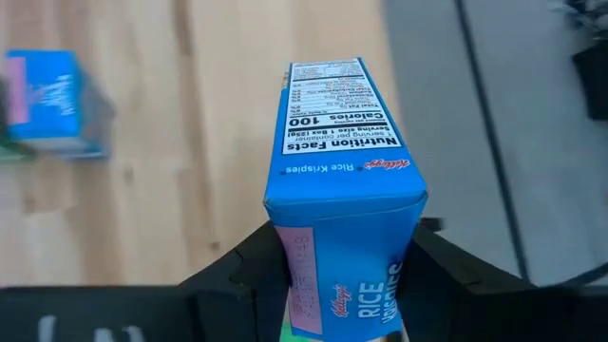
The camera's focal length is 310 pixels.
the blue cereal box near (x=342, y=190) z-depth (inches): 2.9
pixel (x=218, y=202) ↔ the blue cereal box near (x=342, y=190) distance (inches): 7.7
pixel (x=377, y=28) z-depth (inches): 12.4
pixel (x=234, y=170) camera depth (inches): 10.1
